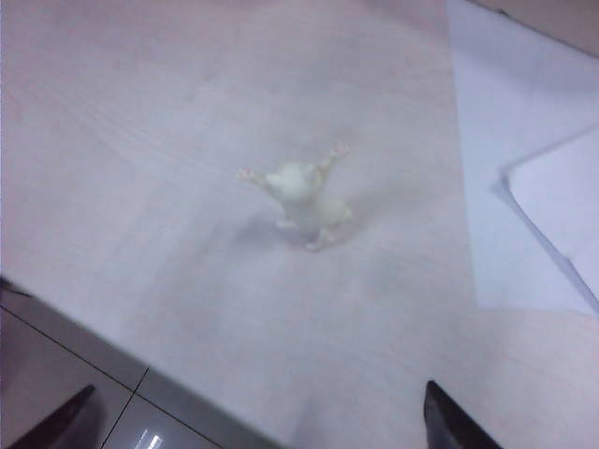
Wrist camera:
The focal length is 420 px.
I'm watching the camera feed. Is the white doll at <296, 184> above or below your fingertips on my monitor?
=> Above.
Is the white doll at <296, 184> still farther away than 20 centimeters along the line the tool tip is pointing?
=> No.
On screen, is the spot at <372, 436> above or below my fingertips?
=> Below.
